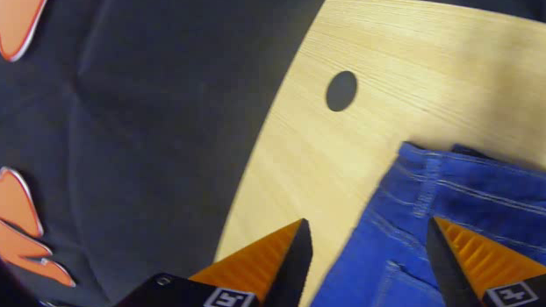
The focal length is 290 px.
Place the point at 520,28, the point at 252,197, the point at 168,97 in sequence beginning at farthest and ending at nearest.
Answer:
1. the point at 252,197
2. the point at 168,97
3. the point at 520,28

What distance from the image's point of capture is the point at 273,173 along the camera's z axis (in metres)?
0.44

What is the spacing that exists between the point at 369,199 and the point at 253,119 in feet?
0.88

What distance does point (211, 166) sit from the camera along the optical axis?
484mm

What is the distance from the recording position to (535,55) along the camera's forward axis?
14.5cm

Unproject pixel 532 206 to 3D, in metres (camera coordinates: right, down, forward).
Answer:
(0.174, 0.055, 0.134)

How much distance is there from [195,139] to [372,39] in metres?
0.31

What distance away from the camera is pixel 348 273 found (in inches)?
10.98

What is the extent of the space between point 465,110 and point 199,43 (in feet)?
1.12

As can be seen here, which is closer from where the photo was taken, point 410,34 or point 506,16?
point 506,16

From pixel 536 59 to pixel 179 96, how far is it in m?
0.43

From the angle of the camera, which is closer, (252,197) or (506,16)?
(506,16)

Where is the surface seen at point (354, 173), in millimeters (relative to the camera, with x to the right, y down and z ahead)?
(89, 26, 306)

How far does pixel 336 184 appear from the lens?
326mm

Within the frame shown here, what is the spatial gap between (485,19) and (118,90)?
0.45 m

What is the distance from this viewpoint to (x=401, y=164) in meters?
0.24

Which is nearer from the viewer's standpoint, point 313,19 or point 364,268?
point 364,268

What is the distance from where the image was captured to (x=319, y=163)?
0.36m

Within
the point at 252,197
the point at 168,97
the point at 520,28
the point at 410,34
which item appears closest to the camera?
the point at 520,28

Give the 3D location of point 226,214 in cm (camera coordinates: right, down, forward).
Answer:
(-10.0, 14.0, 56.3)

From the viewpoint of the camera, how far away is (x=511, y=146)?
0.544 ft

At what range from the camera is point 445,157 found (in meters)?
0.20

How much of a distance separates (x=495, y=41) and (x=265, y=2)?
0.32 metres
